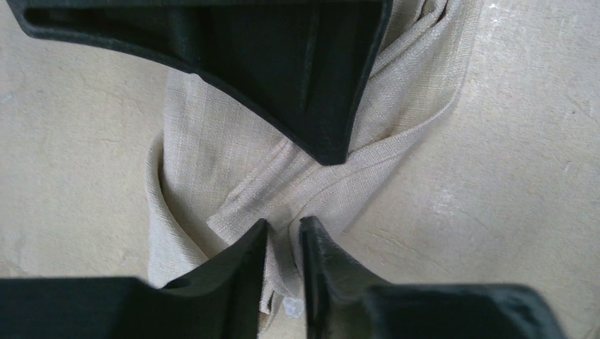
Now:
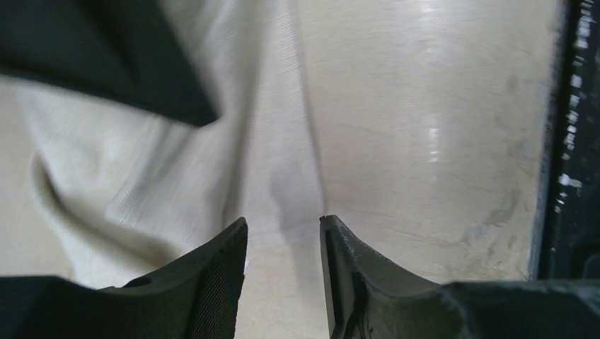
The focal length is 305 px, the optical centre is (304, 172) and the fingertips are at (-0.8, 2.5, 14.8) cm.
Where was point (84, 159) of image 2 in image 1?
[202, 159]
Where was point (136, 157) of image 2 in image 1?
[253, 174]
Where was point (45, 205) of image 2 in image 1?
[153, 195]
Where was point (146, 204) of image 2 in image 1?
[243, 224]
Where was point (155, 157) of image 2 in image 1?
[272, 182]
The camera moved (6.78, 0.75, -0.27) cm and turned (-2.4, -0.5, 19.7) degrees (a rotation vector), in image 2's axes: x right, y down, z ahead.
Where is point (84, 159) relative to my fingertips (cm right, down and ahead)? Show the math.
Match in image 1: (202, 159)
Lens distortion: small
Without the rotation = (202, 159) rotated by (2.4, 0.5, -19.7) degrees = (204, 181)
Disparity in x = 204 - 84 = 120 px
Pixels from centre = 204 - 304 = -100 px
Depth = (focal length · move right - pixels from centre · move ahead) / disparity = (305 · 6.78 - (-100) · (-0.27)) / 120 = (2067.9 - 27) / 120 = 2040.9 / 120 = 17.0 cm
Right of the camera ≈ -12.4 cm
Down from the camera ≈ -0.8 cm
From the fingertips = (right, down, depth) - fingertips = (-12.4, -0.8, 17.0) - (-0.8, 2.5, 14.8) = (-11.6, -3.3, 2.2) cm
Between the fingers? no
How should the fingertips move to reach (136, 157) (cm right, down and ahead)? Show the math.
Match in image 1: (253, 174)
Lens distortion: small
Without the rotation = (253, 174) rotated by (2.4, 0.5, -19.7) degrees = (257, 178)
Disparity in x = 257 - 136 = 121 px
Pixels from centre = 257 - 304 = -47 px
Depth = (focal length · move right - pixels from centre · move ahead) / disparity = (305 · 6.78 - (-47) · (-0.27)) / 121 = (2067.9 - 12.69) / 121 = 2055.21 / 121 = 17.0 cm
Right of the camera ≈ -9.5 cm
Down from the camera ≈ -0.9 cm
From the fingertips = (right, down, depth) - fingertips = (-9.5, -0.9, 17.0) - (-0.8, 2.5, 14.8) = (-8.7, -3.4, 2.2) cm
Between the fingers? no
